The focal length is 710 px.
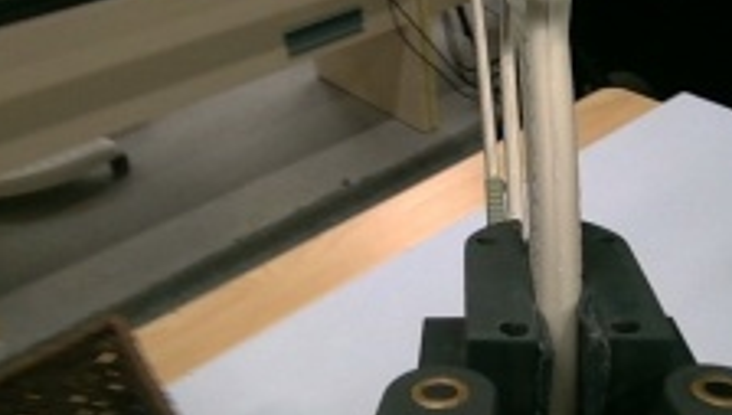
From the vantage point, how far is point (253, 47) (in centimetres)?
164.1

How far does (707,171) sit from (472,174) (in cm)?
23.0

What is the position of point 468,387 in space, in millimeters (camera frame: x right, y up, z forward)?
(11, -18, 71)

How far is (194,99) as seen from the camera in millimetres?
1618

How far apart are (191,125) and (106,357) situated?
1.880m

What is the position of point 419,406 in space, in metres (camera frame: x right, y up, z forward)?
(0.005, -0.020, 0.069)

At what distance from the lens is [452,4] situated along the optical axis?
6.166ft

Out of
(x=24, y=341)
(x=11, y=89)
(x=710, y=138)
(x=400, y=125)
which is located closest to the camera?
(x=710, y=138)

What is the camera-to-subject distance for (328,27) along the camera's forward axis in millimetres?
1720

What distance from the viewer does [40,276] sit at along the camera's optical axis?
170.3cm

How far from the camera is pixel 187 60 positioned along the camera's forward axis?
61.87 inches

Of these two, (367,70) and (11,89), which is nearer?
(11,89)

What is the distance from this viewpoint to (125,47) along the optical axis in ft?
4.900

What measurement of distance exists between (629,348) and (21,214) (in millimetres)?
2070

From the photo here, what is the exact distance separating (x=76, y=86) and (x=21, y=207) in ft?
2.065

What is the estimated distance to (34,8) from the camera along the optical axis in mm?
1053

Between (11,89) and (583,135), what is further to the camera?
(11,89)

